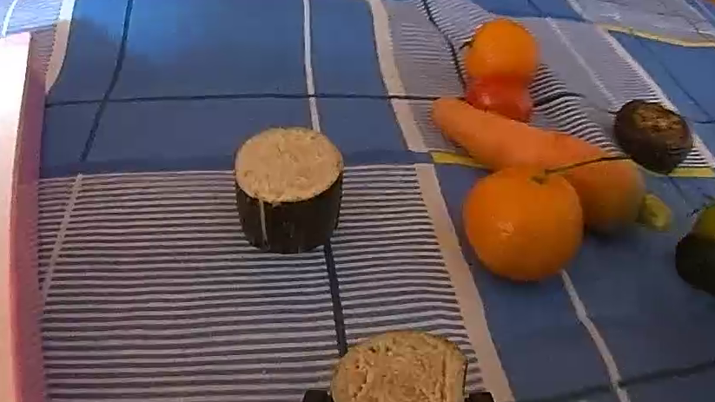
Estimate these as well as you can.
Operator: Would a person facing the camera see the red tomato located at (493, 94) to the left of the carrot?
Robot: No
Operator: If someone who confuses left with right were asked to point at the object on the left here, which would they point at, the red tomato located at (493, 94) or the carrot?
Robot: The carrot
